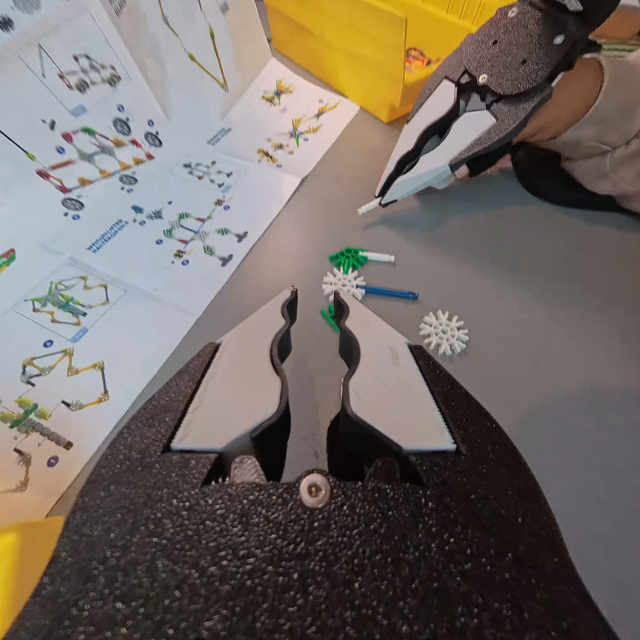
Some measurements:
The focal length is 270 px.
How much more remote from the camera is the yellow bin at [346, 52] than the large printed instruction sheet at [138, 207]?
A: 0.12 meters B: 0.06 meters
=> B
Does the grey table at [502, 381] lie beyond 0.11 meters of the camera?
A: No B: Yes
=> B
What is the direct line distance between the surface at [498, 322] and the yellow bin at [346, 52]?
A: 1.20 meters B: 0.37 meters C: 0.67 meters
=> B
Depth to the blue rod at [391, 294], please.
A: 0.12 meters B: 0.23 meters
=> B
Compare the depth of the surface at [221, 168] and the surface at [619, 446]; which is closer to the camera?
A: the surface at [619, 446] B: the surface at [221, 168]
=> A
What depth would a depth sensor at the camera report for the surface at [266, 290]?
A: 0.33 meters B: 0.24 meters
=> B
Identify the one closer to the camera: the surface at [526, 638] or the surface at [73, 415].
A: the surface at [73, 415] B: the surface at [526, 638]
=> B
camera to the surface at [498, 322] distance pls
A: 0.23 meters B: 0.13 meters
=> A
